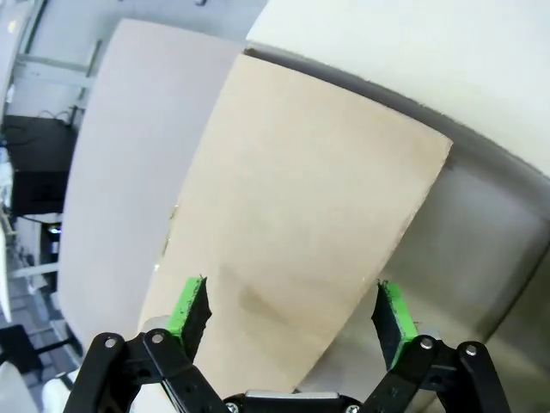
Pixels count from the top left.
Operator: How far off is the spot at pixel x=303, y=165 from whoever took this picture?
A: 131 mm B: 76 mm C: 44 mm D: 25 mm
Robot: A: 131 mm
Operator: camera to the spot at pixel x=504, y=157 distance pls
A: 104 mm B: 25 mm C: 64 mm D: 40 mm
Robot: A: 104 mm
Operator: Depth difference? the spot at pixel x=121, y=60 vs. the spot at pixel x=498, y=122.
A: 165 mm B: 278 mm C: 469 mm D: 792 mm
Robot: B: 278 mm
